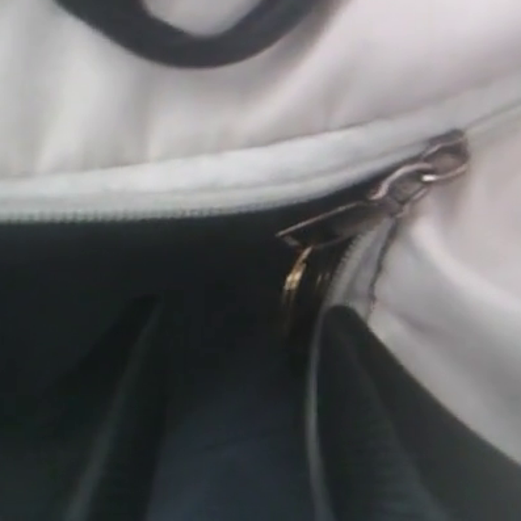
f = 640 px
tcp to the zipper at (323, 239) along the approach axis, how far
1.8 cm
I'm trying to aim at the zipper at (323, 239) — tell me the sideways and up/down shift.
1.7 cm to the right, 1.4 cm up
